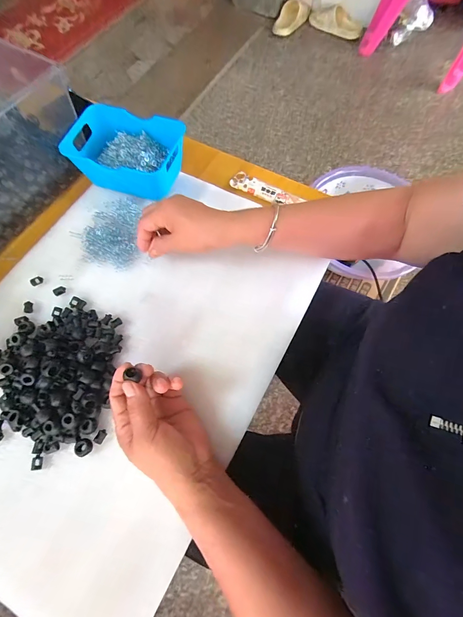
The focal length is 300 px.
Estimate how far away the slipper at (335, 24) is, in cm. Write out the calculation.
Edge pixels: (310, 12), (362, 32)
Physical size across the line of sight ≈ 24.5 cm
Apparent size = sqrt((362 - 310)^2 + (32 - 12)^2) = 56 px
Distance = focal length * physical size / apparent size = 300 * 24.5 / 56 = 131.2 cm
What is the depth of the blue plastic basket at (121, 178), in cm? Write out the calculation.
Edge pixels: (60, 140), (181, 168)
Physical size across the line of sight ≈ 18.0 cm
Apparent size = sqrt((181 - 60)^2 + (168 - 140)^2) = 124 px
Distance = focal length * physical size / apparent size = 300 * 18.0 / 124 = 43.5 cm
